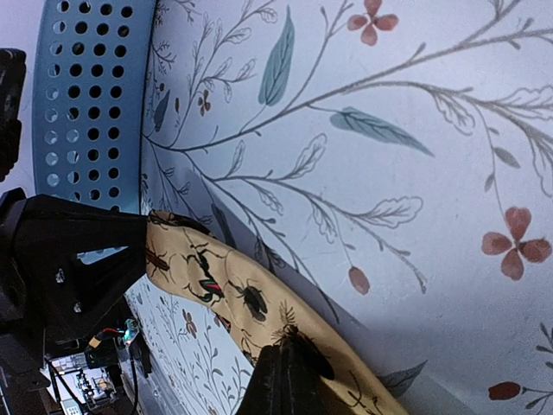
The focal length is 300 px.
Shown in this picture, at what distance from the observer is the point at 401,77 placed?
60 mm

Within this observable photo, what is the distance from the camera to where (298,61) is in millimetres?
83

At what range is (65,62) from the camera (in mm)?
142

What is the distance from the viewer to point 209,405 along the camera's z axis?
0.18 meters

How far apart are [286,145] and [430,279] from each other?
0.06 meters

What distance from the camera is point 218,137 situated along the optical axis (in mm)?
121

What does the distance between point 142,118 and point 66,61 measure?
75 mm

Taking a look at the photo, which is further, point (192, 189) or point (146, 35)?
point (146, 35)

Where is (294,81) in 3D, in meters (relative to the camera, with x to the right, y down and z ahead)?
(0.005, -0.038, 0.086)

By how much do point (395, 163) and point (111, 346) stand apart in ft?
2.55

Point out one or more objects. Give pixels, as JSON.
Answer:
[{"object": "tie", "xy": [225, 290]}]

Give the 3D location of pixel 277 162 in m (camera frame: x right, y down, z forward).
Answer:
(0.000, -0.014, 0.095)

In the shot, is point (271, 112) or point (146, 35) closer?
point (271, 112)

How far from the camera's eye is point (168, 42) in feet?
0.52

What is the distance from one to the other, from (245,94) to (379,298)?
0.08 m

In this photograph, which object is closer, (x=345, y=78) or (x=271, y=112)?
(x=345, y=78)

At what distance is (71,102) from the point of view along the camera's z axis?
15.5 centimetres

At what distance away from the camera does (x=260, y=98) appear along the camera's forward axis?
9.8cm
